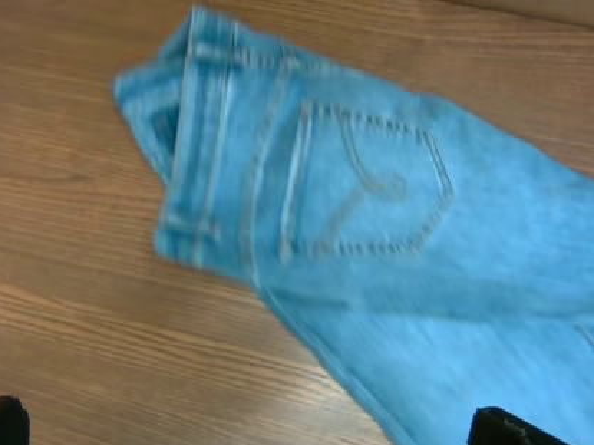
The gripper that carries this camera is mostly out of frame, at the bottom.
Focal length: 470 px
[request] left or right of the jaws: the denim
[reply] Right.
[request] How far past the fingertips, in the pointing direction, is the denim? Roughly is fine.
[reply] ~310 mm.
